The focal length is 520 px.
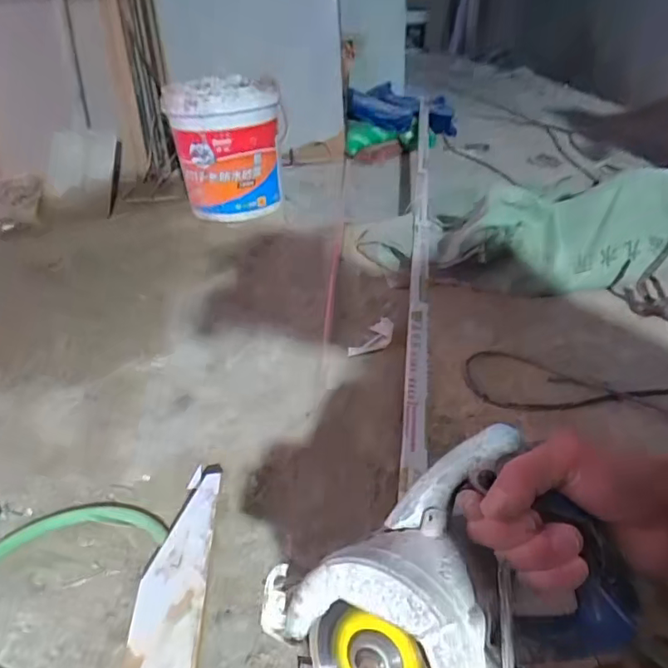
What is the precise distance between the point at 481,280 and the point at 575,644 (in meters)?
0.779

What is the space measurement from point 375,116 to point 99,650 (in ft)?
6.125

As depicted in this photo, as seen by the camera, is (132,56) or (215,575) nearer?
(215,575)

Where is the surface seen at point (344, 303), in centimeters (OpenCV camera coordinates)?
(2.2, -6.4, 110.2)

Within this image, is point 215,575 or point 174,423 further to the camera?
point 174,423

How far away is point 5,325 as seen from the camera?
1.023 metres

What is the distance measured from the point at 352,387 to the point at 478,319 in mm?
291

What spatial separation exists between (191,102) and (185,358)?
834mm

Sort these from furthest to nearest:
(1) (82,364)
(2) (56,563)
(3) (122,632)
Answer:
(1) (82,364) > (2) (56,563) > (3) (122,632)

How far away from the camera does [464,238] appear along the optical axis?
38.47 inches

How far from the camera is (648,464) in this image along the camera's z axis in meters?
0.307

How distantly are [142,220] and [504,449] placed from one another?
4.541 feet

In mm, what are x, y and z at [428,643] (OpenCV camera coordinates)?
(50, 165, 279)

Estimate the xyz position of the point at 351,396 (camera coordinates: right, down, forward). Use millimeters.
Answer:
(25, 93, 772)

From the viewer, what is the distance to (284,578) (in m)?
0.367

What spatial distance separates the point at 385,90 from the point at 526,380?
1.664m

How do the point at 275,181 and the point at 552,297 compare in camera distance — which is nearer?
the point at 552,297

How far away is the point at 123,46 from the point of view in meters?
1.886

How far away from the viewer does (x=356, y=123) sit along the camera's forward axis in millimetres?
1989

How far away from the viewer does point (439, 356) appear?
83.1 cm

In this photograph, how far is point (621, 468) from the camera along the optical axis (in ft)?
0.993

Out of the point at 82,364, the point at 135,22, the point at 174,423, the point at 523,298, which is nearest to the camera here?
the point at 174,423

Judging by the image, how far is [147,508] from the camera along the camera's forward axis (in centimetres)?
66.5
